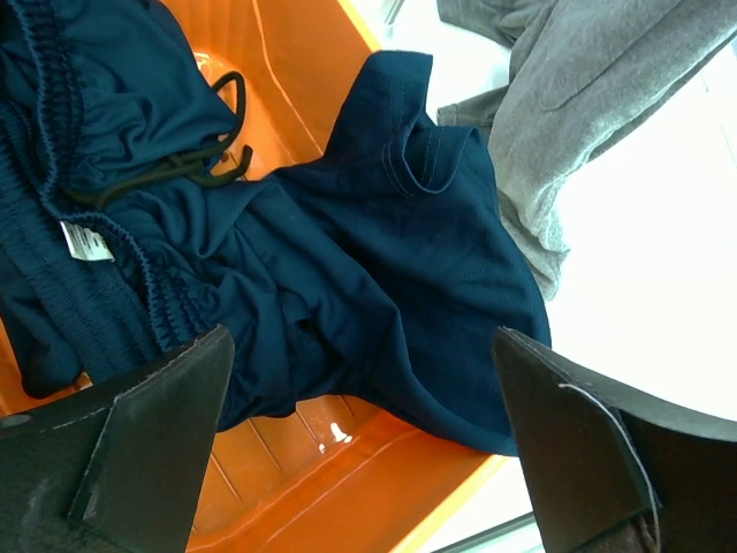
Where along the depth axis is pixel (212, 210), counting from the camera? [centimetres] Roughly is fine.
30 centimetres

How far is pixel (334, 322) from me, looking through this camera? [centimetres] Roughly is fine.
32 centimetres

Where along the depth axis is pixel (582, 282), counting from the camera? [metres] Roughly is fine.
0.47 metres

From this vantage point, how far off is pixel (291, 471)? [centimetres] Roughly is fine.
32 centimetres

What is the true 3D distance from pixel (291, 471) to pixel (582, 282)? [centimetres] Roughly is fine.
34 centimetres

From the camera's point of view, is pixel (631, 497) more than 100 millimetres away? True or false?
false

